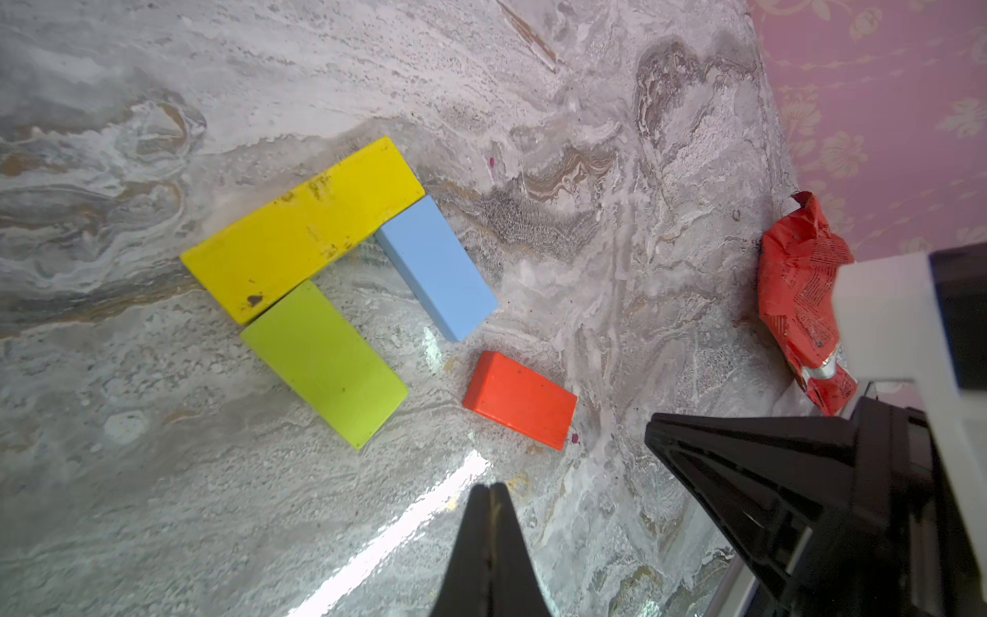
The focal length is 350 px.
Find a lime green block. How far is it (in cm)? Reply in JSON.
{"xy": [324, 364], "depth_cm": 13.4}
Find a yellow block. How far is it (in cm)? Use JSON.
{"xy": [302, 229], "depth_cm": 13.4}
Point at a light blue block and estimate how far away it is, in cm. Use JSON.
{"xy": [435, 267], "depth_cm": 15.9}
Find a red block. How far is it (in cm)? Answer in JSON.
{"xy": [520, 398], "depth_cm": 17.7}
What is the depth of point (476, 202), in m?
0.19
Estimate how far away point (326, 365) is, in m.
0.13
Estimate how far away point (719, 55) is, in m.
0.33
